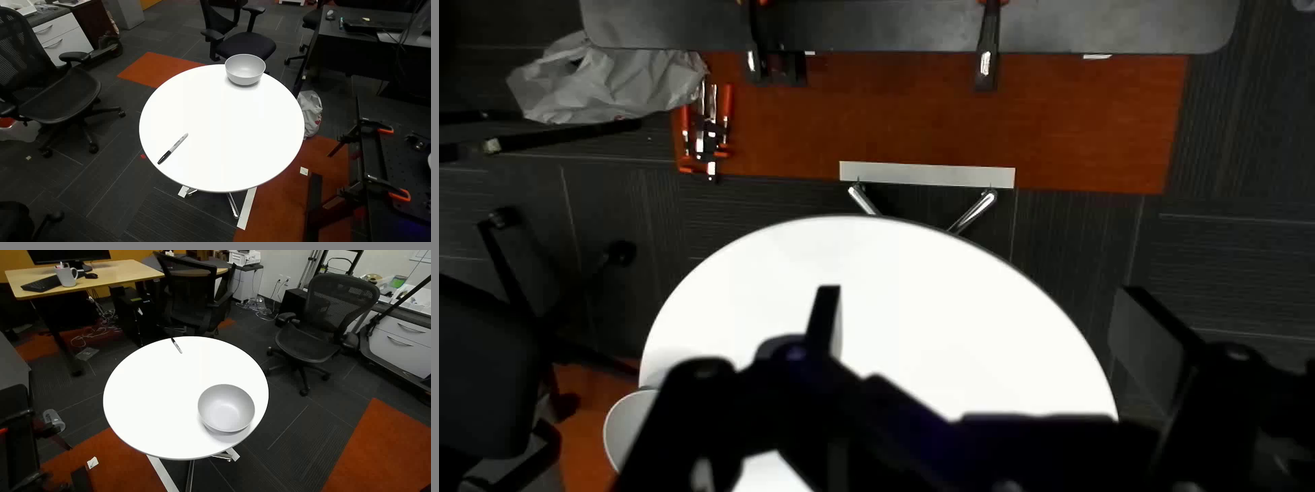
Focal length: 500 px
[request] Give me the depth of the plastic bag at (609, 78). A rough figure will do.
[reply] ~111 cm
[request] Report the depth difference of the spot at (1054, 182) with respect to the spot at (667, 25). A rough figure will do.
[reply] ~57 cm
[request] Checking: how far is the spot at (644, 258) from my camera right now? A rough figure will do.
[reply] ~147 cm
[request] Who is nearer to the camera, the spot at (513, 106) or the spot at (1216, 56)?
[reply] the spot at (1216, 56)
